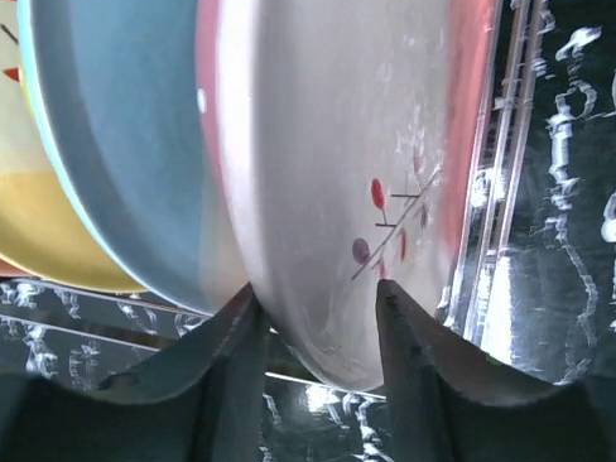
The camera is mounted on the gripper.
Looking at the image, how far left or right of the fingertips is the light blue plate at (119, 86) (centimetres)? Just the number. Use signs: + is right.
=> -6.1
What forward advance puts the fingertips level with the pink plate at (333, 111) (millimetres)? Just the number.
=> 21
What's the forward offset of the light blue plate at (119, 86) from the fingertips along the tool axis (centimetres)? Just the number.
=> 4.1
